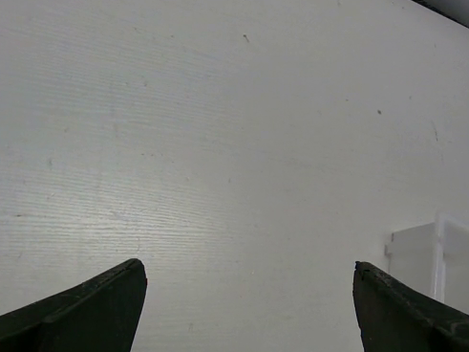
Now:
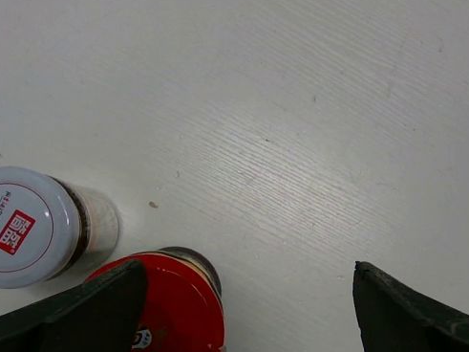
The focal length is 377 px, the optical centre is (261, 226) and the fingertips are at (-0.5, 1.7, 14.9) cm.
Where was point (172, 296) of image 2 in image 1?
out of view
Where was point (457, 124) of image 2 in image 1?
[186, 138]
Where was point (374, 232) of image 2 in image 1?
[156, 251]
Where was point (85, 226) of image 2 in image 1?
out of view
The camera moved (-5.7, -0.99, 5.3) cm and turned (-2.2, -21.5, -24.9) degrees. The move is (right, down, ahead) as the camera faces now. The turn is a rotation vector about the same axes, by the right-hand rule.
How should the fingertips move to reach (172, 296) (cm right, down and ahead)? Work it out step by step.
Match in image 1: out of view, so can't triangulate
Estimated depth ≈ 15.2 cm
Right of the camera = (x - centre x) · depth / focal length = (172 - 261) · 15.2 / 377 = -3.6 cm
Down from the camera = (y - centre y) · depth / focal length = (296 - 226) · 15.2 / 377 = 2.8 cm
From the fingertips = (right, down, depth) - fingertips = (-3.6, 2.8, 15.2) - (-0.5, 1.7, 14.9) = (-3.1, 1.1, 0.3) cm
Would closing now pinch that exact spot? maybe
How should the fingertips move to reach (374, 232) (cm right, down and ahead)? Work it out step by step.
Match in image 1: (156, 251)
Lens distortion: small
Without the rotation = (156, 251) rotated by (2.2, 21.5, 24.9) degrees = (298, 221)
Parallax in x = 298 - 374 = -76 px
Pixels from centre = 298 - 261 = 37 px
Depth = (focal length · move right - pixels from centre · move ahead) / parallax = (377 · (-5.7) - 37 · 5.3) / (-76) = (-2148.9 - 196.1) / (-76) = -2345 / (-76) = 30.9 cm
Right of the camera = (x - centre x) · depth / focal length = (374 - 261) · 30.9 / 377 = 9.3 cm
Down from the camera = (y - centre y) · depth / focal length = (232 - 226) · 30.9 / 377 = 0.5 cm
From the fingertips = (right, down, depth) - fingertips = (9.3, 0.5, 30.9) - (-0.5, 1.7, 14.9) = (9.8, -1.2, 16.0) cm
Would closing now pinch that exact spot? no
